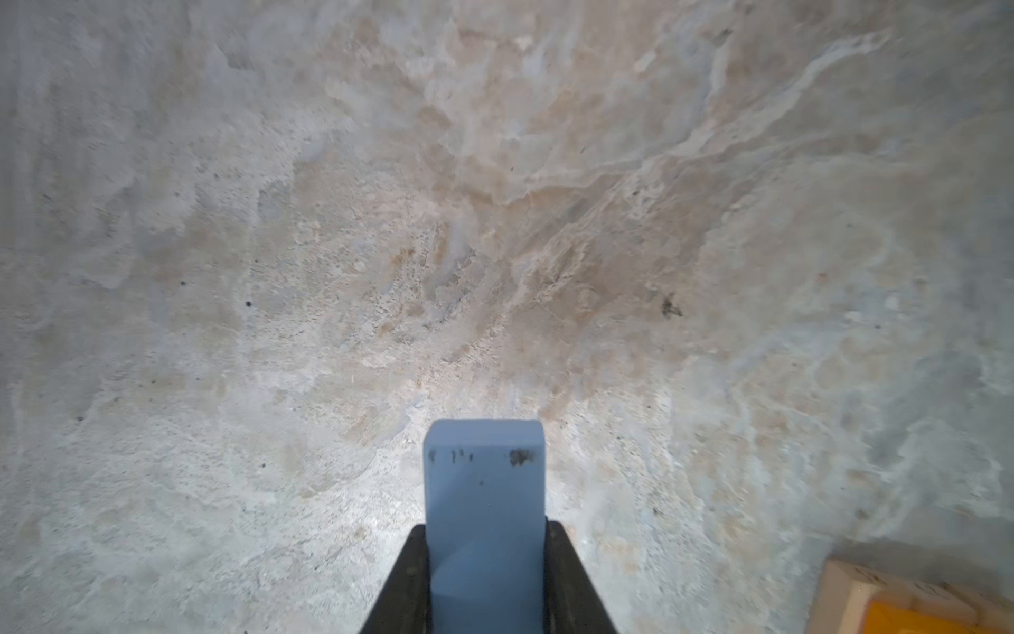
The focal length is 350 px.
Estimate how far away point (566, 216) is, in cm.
16.6
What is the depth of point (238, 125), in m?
0.178
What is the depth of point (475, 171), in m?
0.168
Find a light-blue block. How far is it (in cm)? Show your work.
Location: (484, 458)
Edges: (426, 527), (545, 527)
Size in pixels = 545 - 426 = 119 px
Actual size ≈ 2.8 cm
Distance = focal length × actual size / size in pixels = 350 × 2.8 / 119 = 8.2 cm
